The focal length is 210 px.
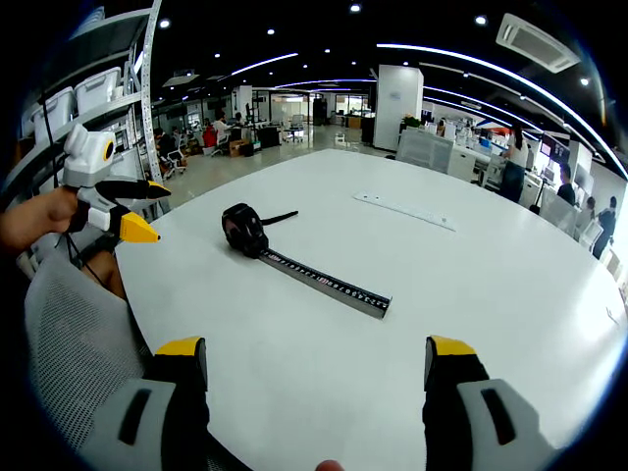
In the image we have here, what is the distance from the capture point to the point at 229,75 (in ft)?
13.649

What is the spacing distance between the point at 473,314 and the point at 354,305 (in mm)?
199

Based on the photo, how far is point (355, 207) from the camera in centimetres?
51.9

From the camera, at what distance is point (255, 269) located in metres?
0.336

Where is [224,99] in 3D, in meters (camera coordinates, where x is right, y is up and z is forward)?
(-2.866, 4.390, 4.800)

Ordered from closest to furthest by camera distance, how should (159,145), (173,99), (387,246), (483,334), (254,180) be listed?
(483,334), (387,246), (254,180), (159,145), (173,99)

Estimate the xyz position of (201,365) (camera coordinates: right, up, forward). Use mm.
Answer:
(-58, -62, 78)

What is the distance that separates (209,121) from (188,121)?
782 mm

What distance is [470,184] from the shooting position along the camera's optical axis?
0.775 meters

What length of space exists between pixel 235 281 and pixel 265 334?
0.368 ft

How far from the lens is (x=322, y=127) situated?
18.722ft

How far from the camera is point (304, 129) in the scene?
5.415 m

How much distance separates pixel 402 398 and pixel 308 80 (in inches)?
283.10

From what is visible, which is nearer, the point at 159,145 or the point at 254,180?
the point at 254,180

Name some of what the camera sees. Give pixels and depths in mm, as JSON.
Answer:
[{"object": "tape measure", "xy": [243, 229], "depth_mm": 330}]

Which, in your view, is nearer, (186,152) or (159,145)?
(159,145)

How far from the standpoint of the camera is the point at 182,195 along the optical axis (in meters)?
2.585

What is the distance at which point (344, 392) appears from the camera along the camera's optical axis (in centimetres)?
17.8
